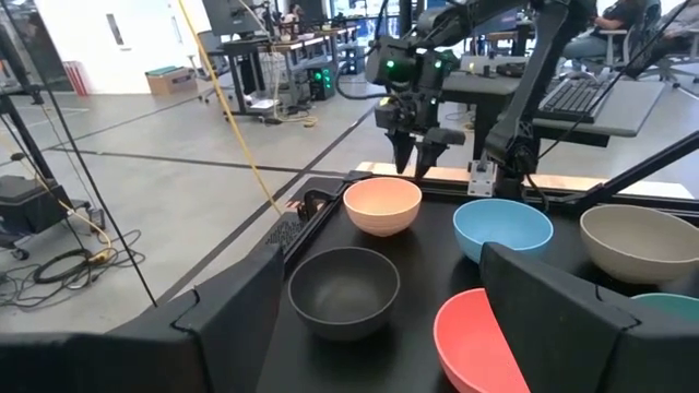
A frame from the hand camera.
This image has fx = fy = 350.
Q1. What is the remaining forward travel for the fingers to reach the bowl at x=345, y=283?
[A] 23.1 centimeters
[B] 36.6 centimeters
[C] 14.5 centimeters
A1. B

Q2. What translation, sideways and vertical only, points the jaws at the bowl at x=345, y=283?
[A] 2.2 centimeters right and 24.6 centimeters up
[B] 2.2 centimeters left and 24.6 centimeters down
[C] 2.2 centimeters right and 24.6 centimeters down
[D] 2.2 centimeters left and 24.6 centimeters up
A2. B

